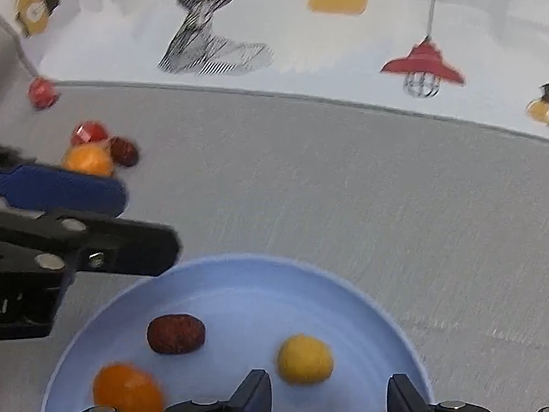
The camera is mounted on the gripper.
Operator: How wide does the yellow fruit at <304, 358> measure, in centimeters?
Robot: 2.9 centimeters
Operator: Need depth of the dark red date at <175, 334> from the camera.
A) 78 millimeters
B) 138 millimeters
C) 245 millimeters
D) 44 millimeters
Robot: C
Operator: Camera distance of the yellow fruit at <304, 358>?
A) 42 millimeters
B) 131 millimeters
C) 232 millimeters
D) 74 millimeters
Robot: C
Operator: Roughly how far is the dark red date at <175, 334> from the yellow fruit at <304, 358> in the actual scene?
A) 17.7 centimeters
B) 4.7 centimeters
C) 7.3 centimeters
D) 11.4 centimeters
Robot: C
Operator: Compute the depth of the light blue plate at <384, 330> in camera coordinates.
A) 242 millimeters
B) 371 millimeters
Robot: A
